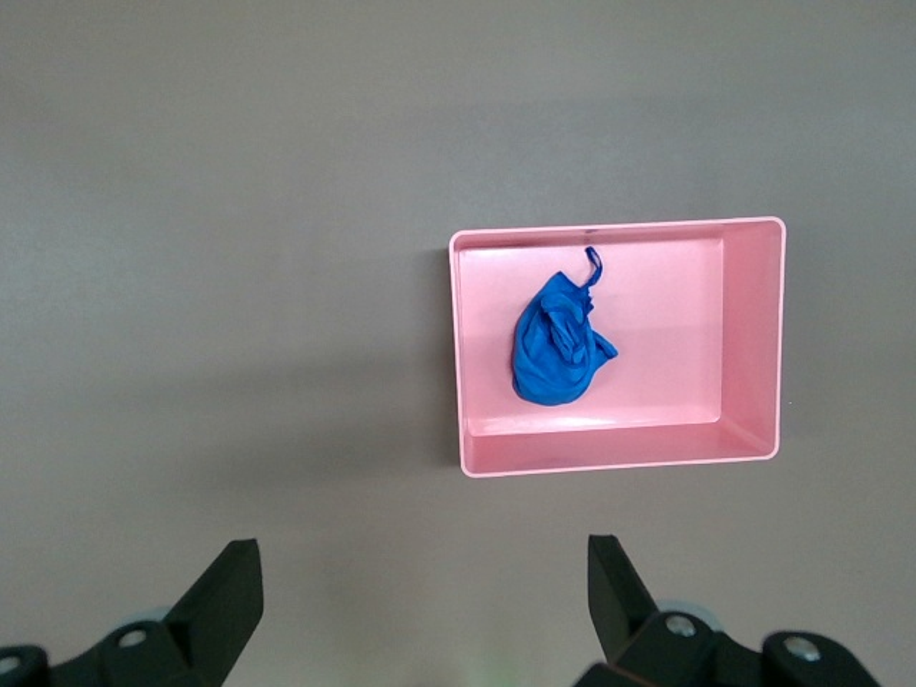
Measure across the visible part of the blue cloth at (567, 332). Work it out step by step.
Physical size ≈ 10.3 cm
Endpoints: (532, 301), (603, 363)
Size in the image = sqrt((603 - 532)^2 + (363 - 301)^2) = 94 px
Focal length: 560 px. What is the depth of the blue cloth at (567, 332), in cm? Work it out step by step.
Distance from the camera = focal length * physical size / size in the image = 560 * 10.3 / 94 = 61.4 cm
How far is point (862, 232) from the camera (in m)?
0.613
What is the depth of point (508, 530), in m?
0.652
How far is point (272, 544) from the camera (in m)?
0.649
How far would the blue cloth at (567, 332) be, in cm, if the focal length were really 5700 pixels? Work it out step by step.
Distance from the camera = focal length * physical size / size in the image = 5700 * 10.3 / 94 = 624.6 cm
